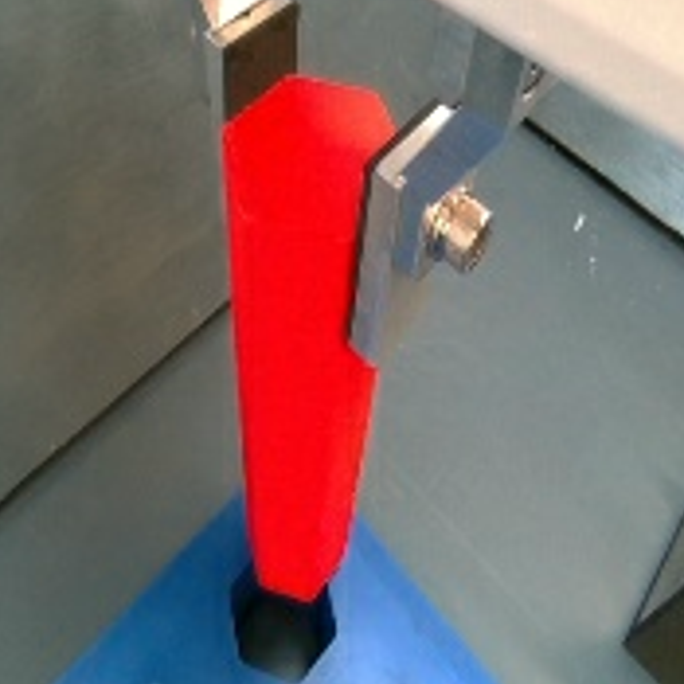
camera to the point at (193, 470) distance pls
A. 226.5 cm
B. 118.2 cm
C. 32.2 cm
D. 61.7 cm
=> C. 32.2 cm
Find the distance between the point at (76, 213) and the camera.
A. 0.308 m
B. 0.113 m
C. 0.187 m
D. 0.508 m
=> A. 0.308 m
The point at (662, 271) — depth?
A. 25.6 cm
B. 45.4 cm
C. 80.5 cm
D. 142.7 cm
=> B. 45.4 cm
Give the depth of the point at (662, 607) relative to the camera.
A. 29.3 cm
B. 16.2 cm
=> A. 29.3 cm
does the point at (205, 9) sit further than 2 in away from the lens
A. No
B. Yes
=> B. Yes
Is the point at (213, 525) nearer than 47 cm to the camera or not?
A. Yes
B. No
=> A. Yes
